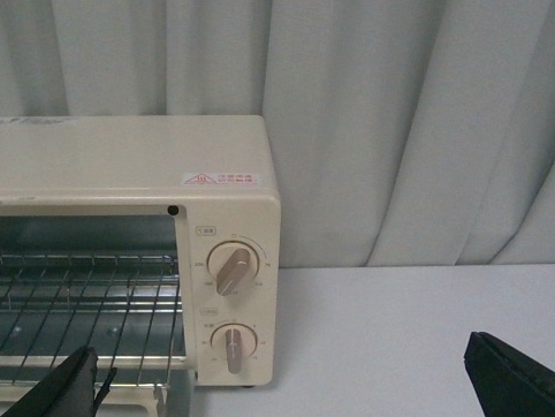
(1) whats the distance to the label at (194, 177) from the gripper fingers
Answer in meters. Round it. Answer in JSON.
Solution: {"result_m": 0.24}
